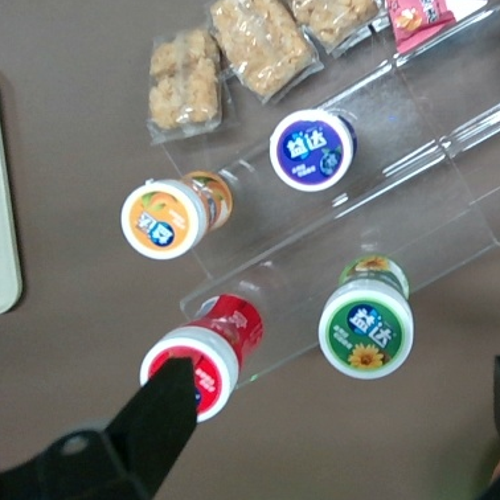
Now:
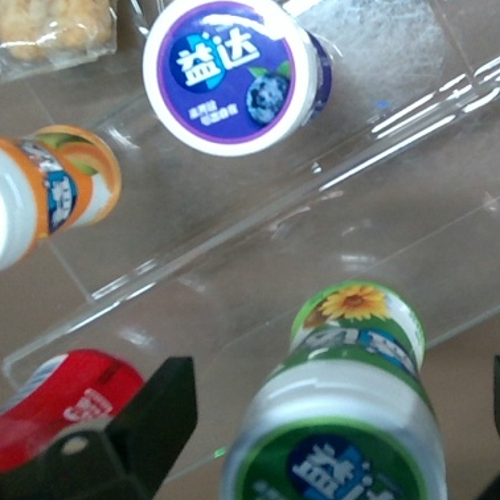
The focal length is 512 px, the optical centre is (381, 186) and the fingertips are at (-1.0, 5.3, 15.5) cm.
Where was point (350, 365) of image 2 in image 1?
[373, 280]
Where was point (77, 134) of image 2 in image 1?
[210, 176]
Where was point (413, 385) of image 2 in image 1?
[400, 293]
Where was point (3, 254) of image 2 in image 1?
[194, 240]
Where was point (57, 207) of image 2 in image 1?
[211, 217]
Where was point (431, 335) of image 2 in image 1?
[413, 285]
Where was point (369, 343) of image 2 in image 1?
[380, 277]
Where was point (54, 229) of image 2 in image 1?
[208, 229]
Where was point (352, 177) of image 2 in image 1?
[372, 202]
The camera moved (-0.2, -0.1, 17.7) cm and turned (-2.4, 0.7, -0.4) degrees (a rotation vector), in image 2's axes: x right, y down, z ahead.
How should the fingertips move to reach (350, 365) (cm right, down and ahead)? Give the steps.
Same point in image 1: (373, 280)
Lens distortion: small
Without the rotation = (373, 280) rotated by (2.4, -0.7, 0.4) degrees = (366, 258)
Disparity in y = 258 - 365 = -107 px
Pixels from centre = 258 - 186 = 72 px
Depth = (focal length · move down - pixels from centre · move ahead) / disparity = (512 · (-0.1) - 72 · 17.7) / (-107) = (-51.2 - 1274.4) / (-107) = -1325.6 / (-107) = 12.4 cm
Right of the camera = (x - centre x) · depth / focal length = (350 - 381) · 12.4 / 512 = -0.8 cm
Down from the camera = (y - centre y) · depth / focal length = (365 - 186) · 12.4 / 512 = 4.3 cm
From the fingertips = (right, down, depth) - fingertips = (-0.8, 4.3, 12.4) - (-1.0, 5.3, 15.5) = (0.2, -1.0, -3.1) cm
Would the fingertips close on that exact spot? maybe
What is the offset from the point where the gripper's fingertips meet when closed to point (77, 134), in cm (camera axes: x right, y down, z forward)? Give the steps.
Same point in image 1: (210, 176)
Lens distortion: small
Without the rotation = (210, 176) rotated by (2.4, -0.7, 0.4) degrees = (203, 153)
Disparity in x = 203 - 77 = 126 px
Pixels from centre = 203 - 381 = -178 px
Depth = (focal length · move right - pixels from centre · move ahead) / disparity = (512 · (-0.2) - (-178) · 17.7) / 126 = (-102.4 - (-3150.6)) / 126 = 3048.2 / 126 = 24.2 cm
Right of the camera = (x - centre x) · depth / focal length = (77 - 381) · 24.2 / 512 = -14.4 cm
Down from the camera = (y - centre y) · depth / focal length = (134 - 186) · 24.2 / 512 = -2.5 cm
From the fingertips = (right, down, depth) - fingertips = (-14.4, -2.5, 24.2) - (-1.0, 5.3, 15.5) = (-13.4, -7.8, 8.7) cm
Would the fingertips close on that exact spot? no
